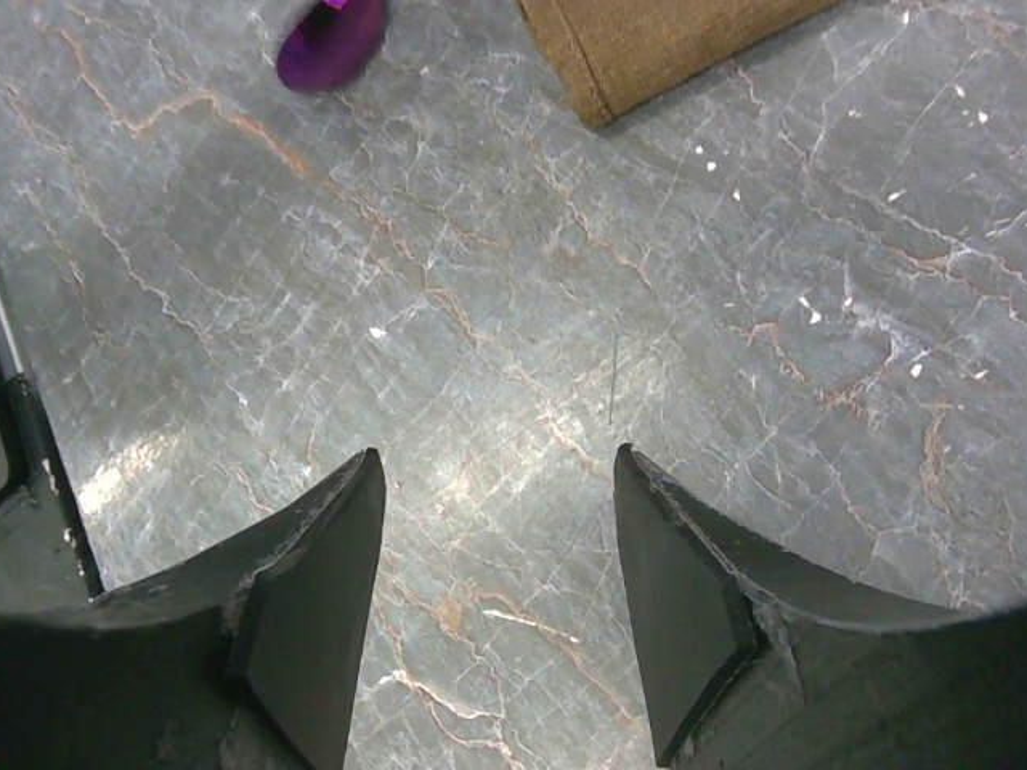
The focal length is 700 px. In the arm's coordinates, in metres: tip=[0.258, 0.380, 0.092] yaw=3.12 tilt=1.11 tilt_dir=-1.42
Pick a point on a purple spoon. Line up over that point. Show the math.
Purple spoon: pixel (331, 44)
Where the gripper would land: (582, 485)
Gap right in the image ~ -0.102 m
Gap up in the image ~ 0.185 m
Image right, in the arm's axes = (cos(yaw), sin(yaw)) = (cos(3.12), sin(3.12)) = (-1.000, 0.022)
Image up, in the arm's axes = (-sin(yaw), cos(yaw)) = (-0.022, -1.000)
Move = gap right * image right + gap up * image up = -0.102 * (-1.000, 0.022) + 0.185 * (-0.022, -1.000) = (0.098, -0.187) m
New position = tip + move = (0.258, 0.380) + (0.098, -0.187) = (0.356, 0.193) m
Distance to move = sqrt(0.098**2 + (-0.187)**2) = 0.211 m
Already lined up (within 0.02 m)? 0.211 >= 0.02, so no
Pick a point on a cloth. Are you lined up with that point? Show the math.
Cloth: pixel (625, 47)
Where the gripper would land: (582, 485)
Gap right in the image ~ 0.023 m
Gap up in the image ~ 0.137 m
Image right, in the arm's axes = (cos(yaw), sin(yaw)) = (cos(3.12), sin(3.12)) = (-1.000, 0.022)
Image up, in the arm's axes = (-sin(yaw), cos(yaw)) = (-0.022, -1.000)
Move = gap right * image right + gap up * image up = 0.023 * (-1.000, 0.022) + 0.137 * (-0.022, -1.000) = (-0.026, -0.136) m
New position = tip + move = (0.258, 0.380) + (-0.026, -0.136) = (0.232, 0.244) m
Distance to move = sqrt((-0.026)**2 + (-0.136)**2) = 0.138 m
Lined up (within 0.02 m)? 0.138 >= 0.02, so no
